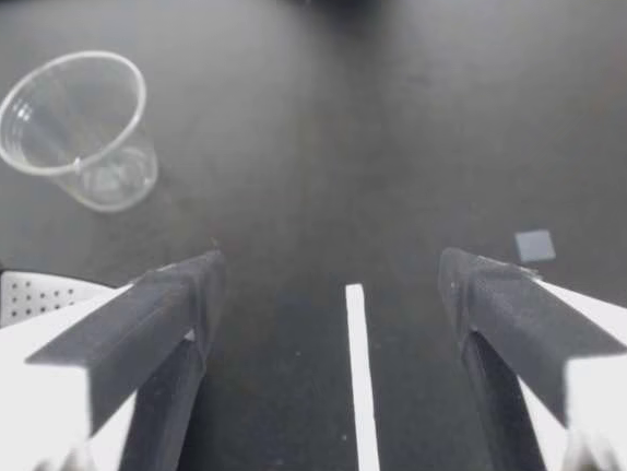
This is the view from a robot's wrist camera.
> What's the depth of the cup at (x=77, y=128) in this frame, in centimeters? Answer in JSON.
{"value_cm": 46.9}
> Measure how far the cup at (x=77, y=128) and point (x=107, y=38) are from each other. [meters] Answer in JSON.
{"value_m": 0.105}
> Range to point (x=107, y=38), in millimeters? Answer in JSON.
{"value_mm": 538}
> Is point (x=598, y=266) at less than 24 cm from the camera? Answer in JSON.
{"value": false}
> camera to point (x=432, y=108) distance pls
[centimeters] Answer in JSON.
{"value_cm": 45.2}
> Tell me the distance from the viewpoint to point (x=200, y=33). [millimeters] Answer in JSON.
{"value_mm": 524}
